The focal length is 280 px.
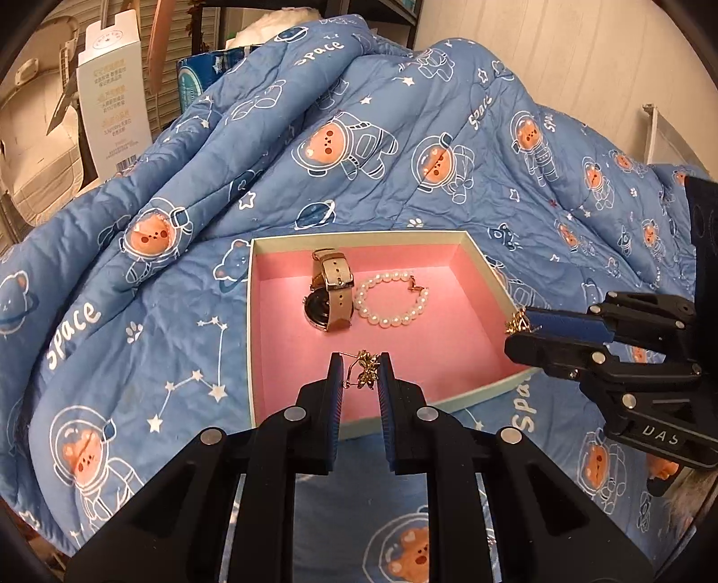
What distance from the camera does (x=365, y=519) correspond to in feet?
0.413

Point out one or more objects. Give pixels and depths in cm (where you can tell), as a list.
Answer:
- pearl bracelet (392, 305)
- pink-lined box (442, 401): 14.0 cm
- blue quilt (134, 323): 17.3 cm
- gold earring (365, 371)
- watch (332, 295): 18.2 cm

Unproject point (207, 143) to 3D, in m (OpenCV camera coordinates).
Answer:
(-0.149, -0.146, 0.217)

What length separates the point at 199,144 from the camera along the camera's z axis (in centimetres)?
25.3

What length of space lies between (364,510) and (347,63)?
1.511 feet

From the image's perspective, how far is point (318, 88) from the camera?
258mm

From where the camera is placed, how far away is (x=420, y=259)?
0.268 metres

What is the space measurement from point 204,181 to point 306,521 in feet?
0.922

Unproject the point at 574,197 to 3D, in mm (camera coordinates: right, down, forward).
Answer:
(402, -172, 373)

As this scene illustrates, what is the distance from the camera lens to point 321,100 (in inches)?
11.76

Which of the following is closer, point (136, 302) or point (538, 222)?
point (136, 302)

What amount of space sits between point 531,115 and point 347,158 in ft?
1.060

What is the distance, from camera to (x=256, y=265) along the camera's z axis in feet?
0.685

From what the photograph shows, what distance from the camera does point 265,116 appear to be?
9.01 inches

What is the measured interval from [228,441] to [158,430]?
125 millimetres

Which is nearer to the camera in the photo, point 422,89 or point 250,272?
point 250,272

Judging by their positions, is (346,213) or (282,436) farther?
(346,213)

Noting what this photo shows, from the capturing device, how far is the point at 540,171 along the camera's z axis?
0.369 meters
